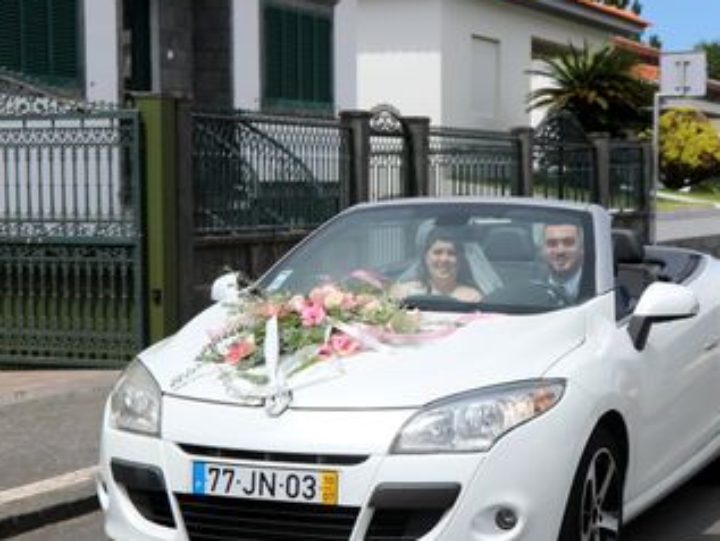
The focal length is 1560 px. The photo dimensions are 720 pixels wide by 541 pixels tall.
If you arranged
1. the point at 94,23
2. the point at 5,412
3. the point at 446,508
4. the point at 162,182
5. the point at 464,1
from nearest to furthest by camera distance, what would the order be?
the point at 446,508
the point at 5,412
the point at 162,182
the point at 94,23
the point at 464,1

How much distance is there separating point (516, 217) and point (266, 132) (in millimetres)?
7672

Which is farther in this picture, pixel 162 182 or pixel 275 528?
pixel 162 182

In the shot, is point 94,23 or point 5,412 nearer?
point 5,412

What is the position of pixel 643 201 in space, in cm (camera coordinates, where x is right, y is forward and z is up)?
(467, 2581, 114)

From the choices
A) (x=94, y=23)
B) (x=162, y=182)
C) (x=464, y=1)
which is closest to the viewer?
(x=162, y=182)

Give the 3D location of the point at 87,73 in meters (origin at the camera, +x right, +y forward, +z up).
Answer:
(-2.95, 17.19, 2.12)

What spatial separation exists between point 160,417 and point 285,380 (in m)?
0.49

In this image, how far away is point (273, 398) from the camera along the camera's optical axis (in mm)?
5636

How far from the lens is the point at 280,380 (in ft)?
18.8

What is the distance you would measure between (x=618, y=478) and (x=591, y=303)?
755 millimetres

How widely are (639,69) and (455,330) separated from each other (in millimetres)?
25791

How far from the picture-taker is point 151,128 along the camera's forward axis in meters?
13.0

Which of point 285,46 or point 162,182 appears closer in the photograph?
point 162,182

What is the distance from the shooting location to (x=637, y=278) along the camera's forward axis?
24.0ft

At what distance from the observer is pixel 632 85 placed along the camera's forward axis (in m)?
28.2

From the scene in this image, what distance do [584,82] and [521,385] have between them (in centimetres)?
2293

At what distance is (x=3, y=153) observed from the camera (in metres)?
13.9

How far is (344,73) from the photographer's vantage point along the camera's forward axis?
22590mm

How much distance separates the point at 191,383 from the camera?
19.4 feet

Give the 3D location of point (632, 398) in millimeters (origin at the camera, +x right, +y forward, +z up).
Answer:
(1110, 6335, -522)

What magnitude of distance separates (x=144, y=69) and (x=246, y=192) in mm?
5480

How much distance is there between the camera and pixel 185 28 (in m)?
19.7
